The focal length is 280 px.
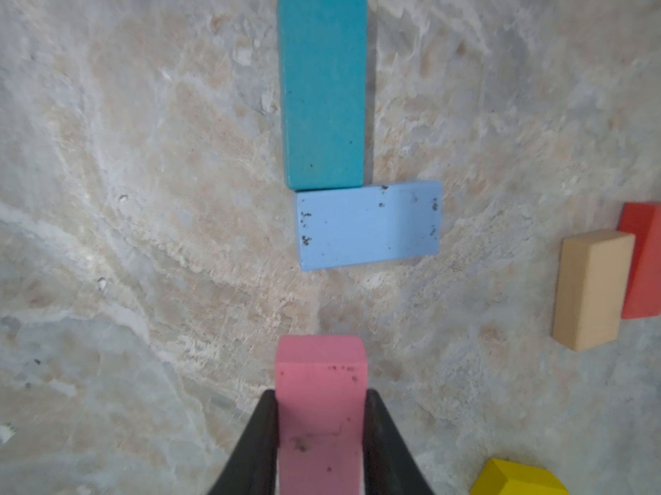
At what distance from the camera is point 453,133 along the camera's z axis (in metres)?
0.126

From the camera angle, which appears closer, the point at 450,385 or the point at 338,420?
the point at 338,420

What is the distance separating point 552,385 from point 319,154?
0.208 meters

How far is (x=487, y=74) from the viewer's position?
12.3 cm

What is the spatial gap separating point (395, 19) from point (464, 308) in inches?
5.14

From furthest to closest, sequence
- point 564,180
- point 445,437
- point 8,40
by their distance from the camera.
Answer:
point 445,437, point 564,180, point 8,40

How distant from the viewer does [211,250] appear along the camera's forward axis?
0.113 meters

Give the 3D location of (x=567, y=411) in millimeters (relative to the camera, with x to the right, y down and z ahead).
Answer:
(164, 106, 196)

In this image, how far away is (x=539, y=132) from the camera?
13.7 cm

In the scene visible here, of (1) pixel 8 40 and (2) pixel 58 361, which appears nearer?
(1) pixel 8 40

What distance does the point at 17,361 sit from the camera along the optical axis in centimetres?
10.6

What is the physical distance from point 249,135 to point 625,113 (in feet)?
0.613

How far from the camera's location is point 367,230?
0.112 meters

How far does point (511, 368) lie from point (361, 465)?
127 millimetres

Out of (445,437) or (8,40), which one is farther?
(445,437)

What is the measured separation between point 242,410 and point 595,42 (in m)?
0.233

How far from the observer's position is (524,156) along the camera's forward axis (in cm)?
13.8

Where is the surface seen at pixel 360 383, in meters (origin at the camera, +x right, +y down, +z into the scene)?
(0.009, 0.040, 0.087)

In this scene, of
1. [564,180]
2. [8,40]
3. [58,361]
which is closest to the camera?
[8,40]

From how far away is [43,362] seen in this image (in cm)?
10.9

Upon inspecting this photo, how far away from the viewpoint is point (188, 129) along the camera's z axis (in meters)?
0.101

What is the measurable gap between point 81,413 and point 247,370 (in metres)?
0.071

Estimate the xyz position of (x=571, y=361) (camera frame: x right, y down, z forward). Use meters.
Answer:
(0.156, 0.069, 0.184)
